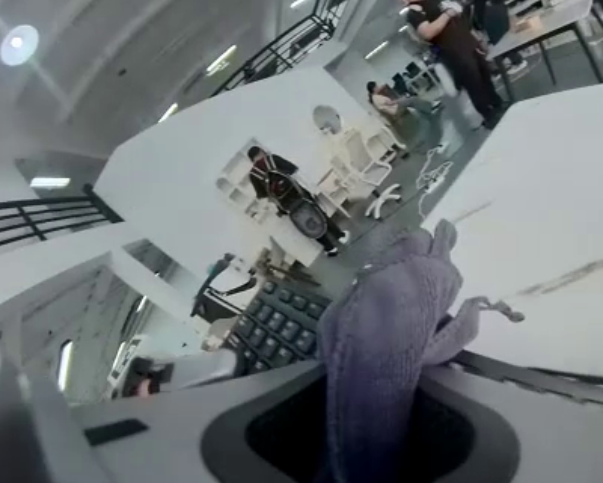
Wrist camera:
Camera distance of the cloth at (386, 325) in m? ~0.07m.
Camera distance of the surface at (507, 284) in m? ~0.17m.
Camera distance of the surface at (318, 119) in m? ~3.53m.
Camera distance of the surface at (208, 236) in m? ~3.64m.
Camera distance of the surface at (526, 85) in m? ~1.39m.
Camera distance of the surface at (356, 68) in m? ~5.51m.
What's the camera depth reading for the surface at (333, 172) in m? ~3.49m.
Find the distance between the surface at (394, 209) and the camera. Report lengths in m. ~2.24m.
